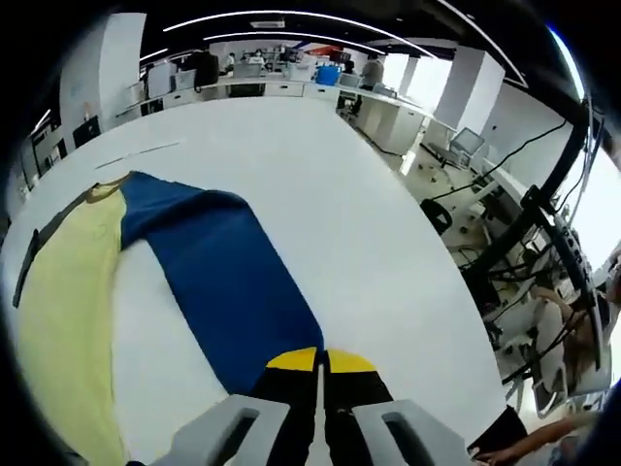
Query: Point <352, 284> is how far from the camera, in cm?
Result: Point <352, 284> is at a depth of 19.2 centimeters.
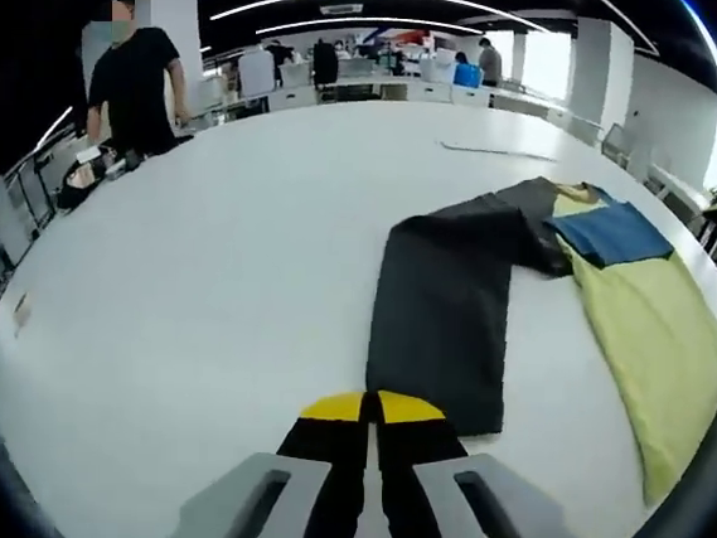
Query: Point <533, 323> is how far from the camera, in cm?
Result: Point <533, 323> is at a depth of 16.9 centimeters.
